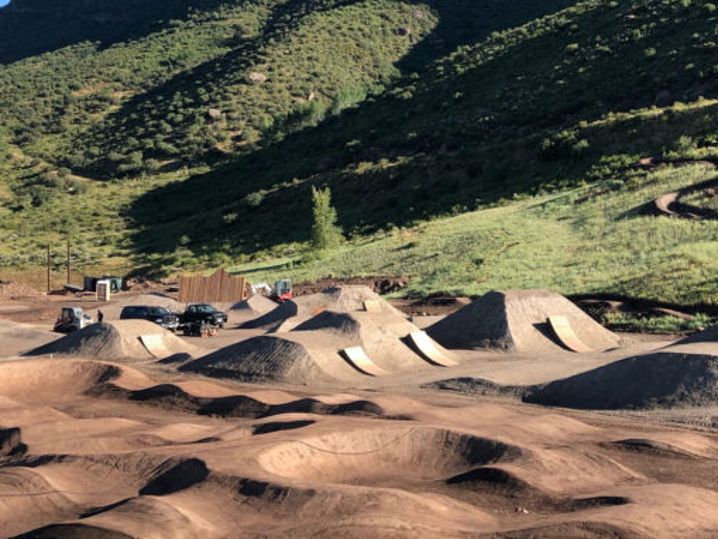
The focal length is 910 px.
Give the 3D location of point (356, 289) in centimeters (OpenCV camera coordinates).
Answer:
(-6, 82, 3861)

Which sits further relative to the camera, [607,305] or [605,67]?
[605,67]

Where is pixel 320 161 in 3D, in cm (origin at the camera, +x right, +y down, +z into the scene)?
(-288, -845, 7123)

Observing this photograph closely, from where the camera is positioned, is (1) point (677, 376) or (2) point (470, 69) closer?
(1) point (677, 376)

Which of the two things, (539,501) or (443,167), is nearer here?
(539,501)

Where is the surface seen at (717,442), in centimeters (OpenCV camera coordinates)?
(753, 364, 1877)

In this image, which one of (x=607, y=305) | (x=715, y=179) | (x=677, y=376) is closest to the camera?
(x=677, y=376)

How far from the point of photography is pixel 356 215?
6207 centimetres

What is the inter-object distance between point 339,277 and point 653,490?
35.5 metres

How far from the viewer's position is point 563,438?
766 inches

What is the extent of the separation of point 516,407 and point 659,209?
21.7m

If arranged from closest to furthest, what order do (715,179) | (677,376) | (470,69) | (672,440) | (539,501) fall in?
(539,501), (672,440), (677,376), (715,179), (470,69)

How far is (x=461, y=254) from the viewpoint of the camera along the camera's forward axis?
4611cm

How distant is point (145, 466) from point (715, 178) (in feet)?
110

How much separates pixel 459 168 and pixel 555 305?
95.0 feet

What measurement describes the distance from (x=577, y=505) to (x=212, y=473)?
6.40m

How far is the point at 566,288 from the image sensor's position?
124 feet

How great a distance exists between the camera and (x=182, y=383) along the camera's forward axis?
28605 millimetres

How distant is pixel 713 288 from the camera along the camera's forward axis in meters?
33.4

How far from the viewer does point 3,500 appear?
51.5ft

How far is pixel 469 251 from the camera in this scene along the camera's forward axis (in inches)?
1812

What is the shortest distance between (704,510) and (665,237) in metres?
27.3

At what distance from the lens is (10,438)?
21678 mm
